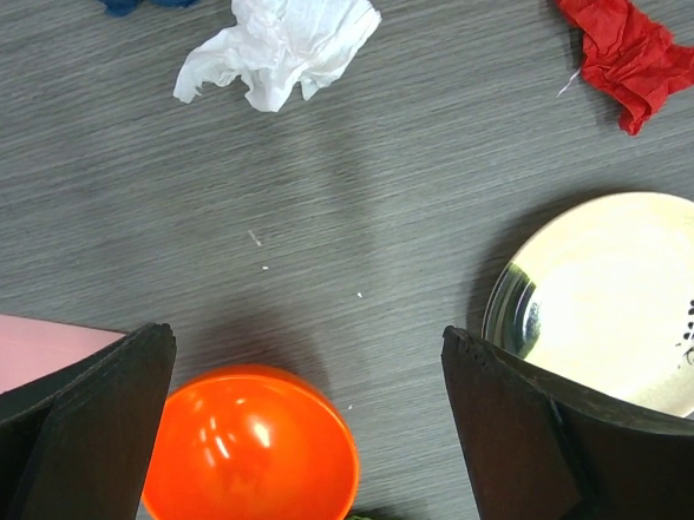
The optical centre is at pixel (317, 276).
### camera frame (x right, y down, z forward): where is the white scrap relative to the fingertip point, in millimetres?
(-13, -120, 52)

